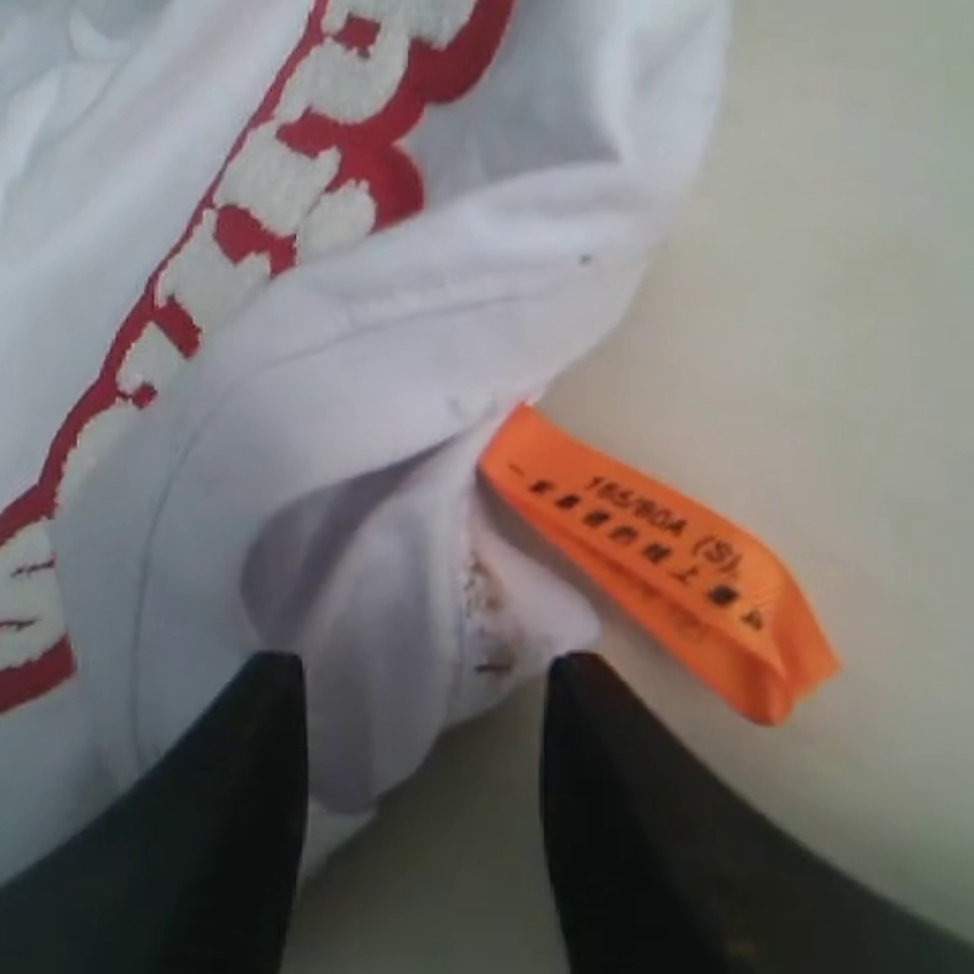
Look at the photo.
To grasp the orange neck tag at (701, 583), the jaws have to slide right.
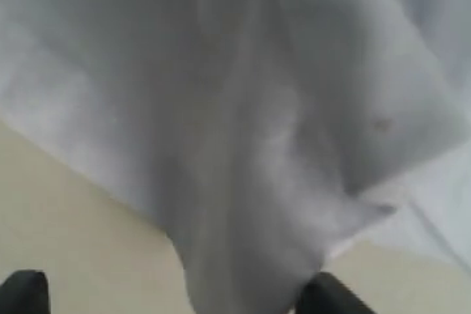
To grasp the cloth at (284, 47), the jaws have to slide right.
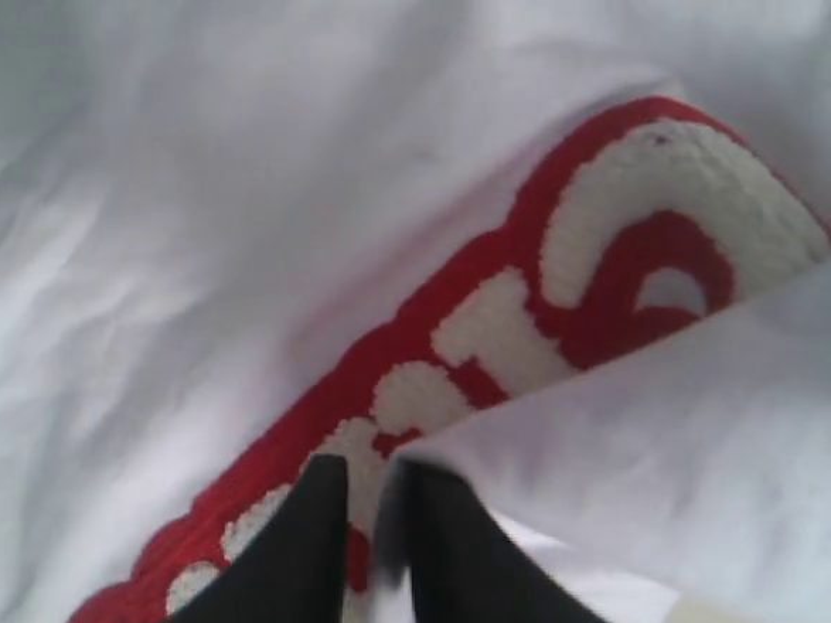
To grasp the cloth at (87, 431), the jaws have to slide left.
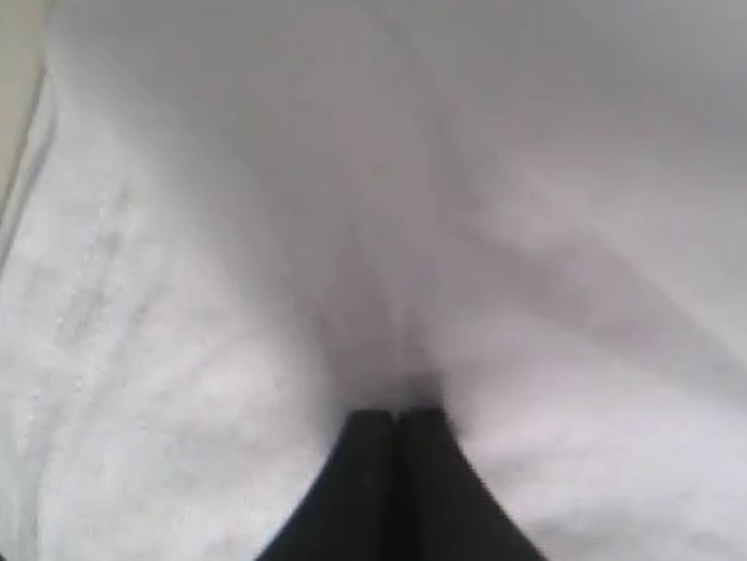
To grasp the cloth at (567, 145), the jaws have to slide right.
